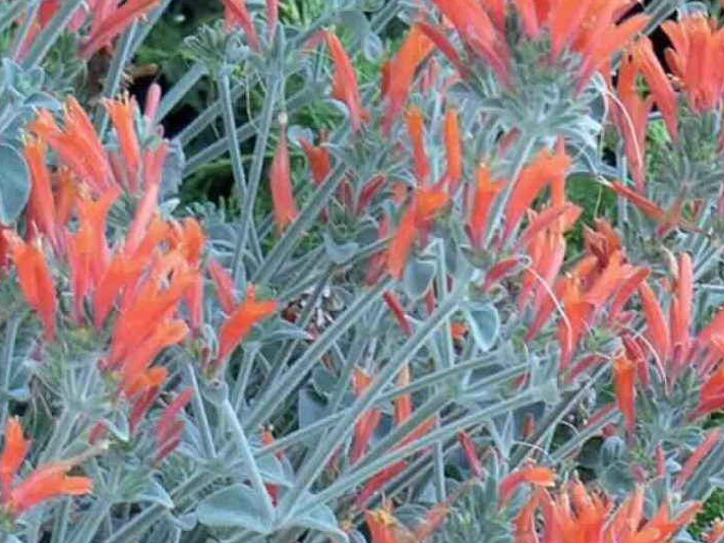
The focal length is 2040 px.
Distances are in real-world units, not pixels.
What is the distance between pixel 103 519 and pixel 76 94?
562mm

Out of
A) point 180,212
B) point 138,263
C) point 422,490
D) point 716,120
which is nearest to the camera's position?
point 138,263

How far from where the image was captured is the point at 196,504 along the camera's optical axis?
121cm

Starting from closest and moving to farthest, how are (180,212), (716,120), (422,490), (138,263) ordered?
1. (138,263)
2. (716,120)
3. (422,490)
4. (180,212)

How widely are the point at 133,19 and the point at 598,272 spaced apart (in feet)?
1.24

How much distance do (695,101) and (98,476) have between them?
0.40m

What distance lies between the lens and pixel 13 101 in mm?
1261

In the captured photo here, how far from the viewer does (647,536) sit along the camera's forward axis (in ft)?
3.40

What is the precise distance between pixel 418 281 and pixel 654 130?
83 cm

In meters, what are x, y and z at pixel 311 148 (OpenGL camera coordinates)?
(-0.03, 0.08, -1.36)

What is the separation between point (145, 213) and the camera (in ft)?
3.40

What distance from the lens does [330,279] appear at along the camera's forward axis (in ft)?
4.77

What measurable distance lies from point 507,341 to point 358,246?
6.6 inches

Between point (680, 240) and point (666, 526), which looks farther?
point (680, 240)

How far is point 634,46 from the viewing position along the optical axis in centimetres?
122

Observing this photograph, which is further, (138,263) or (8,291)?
(8,291)

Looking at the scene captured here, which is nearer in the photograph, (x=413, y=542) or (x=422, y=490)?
(x=413, y=542)

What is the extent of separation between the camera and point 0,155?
132cm

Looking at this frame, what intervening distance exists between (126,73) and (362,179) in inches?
17.2

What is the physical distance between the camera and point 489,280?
1091 mm

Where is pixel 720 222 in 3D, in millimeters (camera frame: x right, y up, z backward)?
(214, 29, -1206)

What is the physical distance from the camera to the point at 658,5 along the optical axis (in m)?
1.47

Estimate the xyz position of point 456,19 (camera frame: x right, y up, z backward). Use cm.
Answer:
(5, 13, -104)
